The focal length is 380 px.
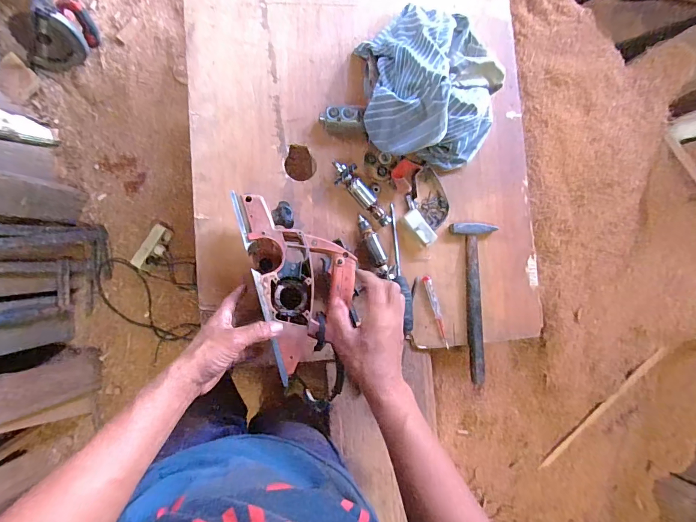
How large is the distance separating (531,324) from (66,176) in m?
1.443

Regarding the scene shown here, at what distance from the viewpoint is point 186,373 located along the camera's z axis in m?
0.437

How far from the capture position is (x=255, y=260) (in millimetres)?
618

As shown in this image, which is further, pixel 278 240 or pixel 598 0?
pixel 598 0

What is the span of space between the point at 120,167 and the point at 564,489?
1.594 m

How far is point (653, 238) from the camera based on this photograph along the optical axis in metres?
0.872

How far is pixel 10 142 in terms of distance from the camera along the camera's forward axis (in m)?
1.112

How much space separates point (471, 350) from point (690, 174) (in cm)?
65.1

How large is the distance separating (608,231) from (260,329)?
78.9cm

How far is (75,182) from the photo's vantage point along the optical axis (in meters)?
1.242

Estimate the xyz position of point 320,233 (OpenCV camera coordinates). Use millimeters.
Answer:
(-50, -51, 682)

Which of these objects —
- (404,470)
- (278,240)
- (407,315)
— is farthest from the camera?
(407,315)

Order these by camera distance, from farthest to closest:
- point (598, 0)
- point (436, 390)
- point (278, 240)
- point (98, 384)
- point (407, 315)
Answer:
point (98, 384)
point (598, 0)
point (436, 390)
point (407, 315)
point (278, 240)

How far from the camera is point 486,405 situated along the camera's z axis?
826 mm

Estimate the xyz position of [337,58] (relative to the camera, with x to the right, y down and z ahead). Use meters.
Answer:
(-0.019, -0.382, 0.703)

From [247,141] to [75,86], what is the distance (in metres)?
1.034

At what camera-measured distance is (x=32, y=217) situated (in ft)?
3.762

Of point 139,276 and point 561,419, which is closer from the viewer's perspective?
point 561,419

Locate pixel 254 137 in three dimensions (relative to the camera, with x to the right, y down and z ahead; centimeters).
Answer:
(-16.8, -22.3, 67.2)

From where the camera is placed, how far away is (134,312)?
1.272m

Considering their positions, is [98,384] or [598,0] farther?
[98,384]

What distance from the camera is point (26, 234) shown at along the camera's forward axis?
1083 mm

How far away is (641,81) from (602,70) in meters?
0.102
